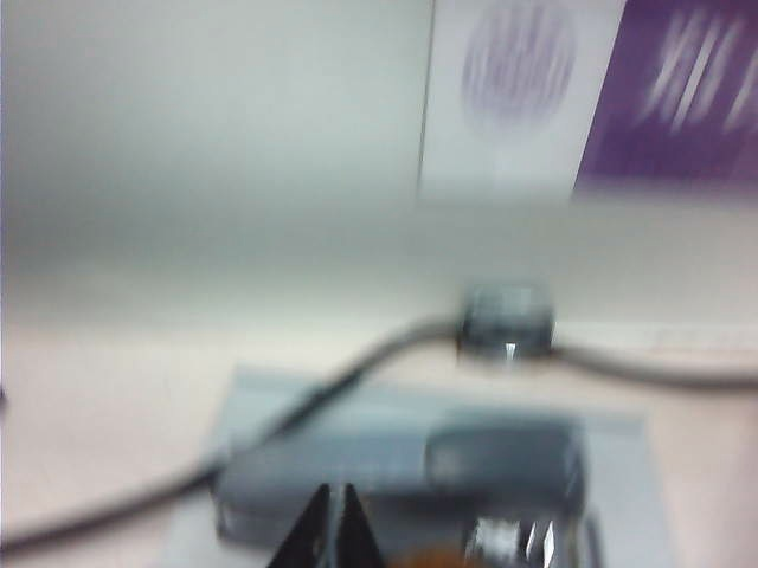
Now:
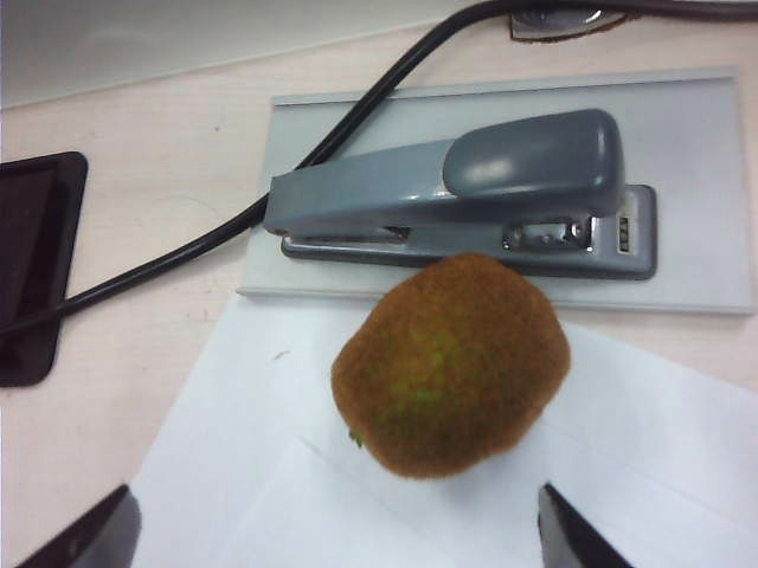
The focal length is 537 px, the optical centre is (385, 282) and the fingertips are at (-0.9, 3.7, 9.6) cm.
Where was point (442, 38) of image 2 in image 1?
[400, 347]
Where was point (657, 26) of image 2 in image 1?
[572, 375]
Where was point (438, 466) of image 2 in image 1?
out of view
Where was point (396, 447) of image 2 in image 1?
out of view
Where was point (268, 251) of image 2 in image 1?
[193, 528]
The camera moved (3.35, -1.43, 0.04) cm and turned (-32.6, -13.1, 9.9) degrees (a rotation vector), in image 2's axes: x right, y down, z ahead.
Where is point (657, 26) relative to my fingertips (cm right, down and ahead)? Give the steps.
Match in image 1: (572, 375)
Lens distortion: small
With the camera's turn undone = (572, 375) rotated by (32.6, 13.1, -9.9) degrees = (740, -8)
Shift in x = 740 - 657 = 83 px
Pixels from centre = 740 - 385 = 355 px
Depth = (focal length * move right - pixels from centre * move ahead) / shift = (537 * 3.35 - 355 * 0.04) / 83 = (1798.95 - 14.2) / 83 = 1784.75 / 83 = 21.5 cm
Right of the camera = (x - centre x) * depth / focal length = (657 - 385) * 21.5 / 537 = 10.9 cm
Down from the camera = (y - centre y) * depth / focal length = (26 - 282) * 21.5 / 537 = -10.2 cm
From the fingertips = (right, down, depth) - fingertips = (10.9, -10.2, 21.5) - (-0.9, 3.7, 9.6) = (11.8, -13.9, 11.9) cm
Is that point where the fingertips would close? no
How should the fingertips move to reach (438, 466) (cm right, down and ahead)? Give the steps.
Match in image 1: out of view, so can't triangulate
Depth by eye: about 13.4 cm
Right of the camera = (x - centre x) * depth / focal length = (438 - 385) * 13.4 / 537 = 1.3 cm
Down from the camera = (y - centre y) * depth / focal length = (466 - 282) * 13.4 / 537 = 4.6 cm
From the fingertips = (right, down, depth) - fingertips = (1.3, 4.6, 13.4) - (-0.9, 3.7, 9.6) = (2.2, 0.9, 3.8) cm
Is that point where the fingertips would close? no
